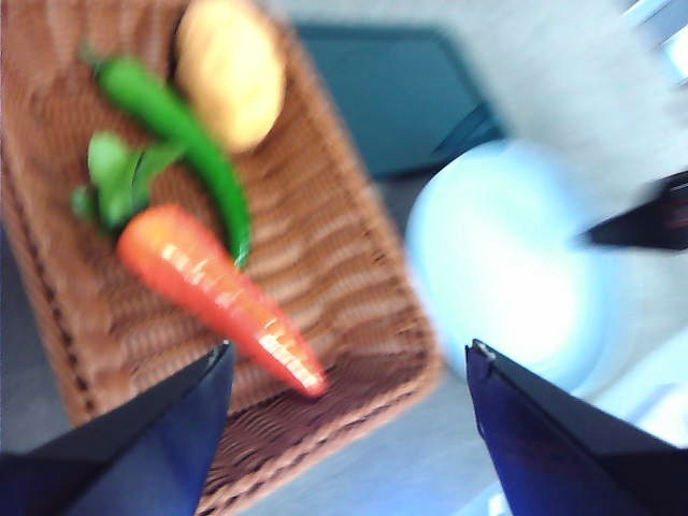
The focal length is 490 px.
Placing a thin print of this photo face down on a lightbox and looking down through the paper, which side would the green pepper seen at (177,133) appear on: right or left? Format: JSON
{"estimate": "right"}
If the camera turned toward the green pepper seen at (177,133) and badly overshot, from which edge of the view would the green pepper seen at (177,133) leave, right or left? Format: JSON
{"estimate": "right"}
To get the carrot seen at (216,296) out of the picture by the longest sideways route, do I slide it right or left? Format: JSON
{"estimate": "right"}
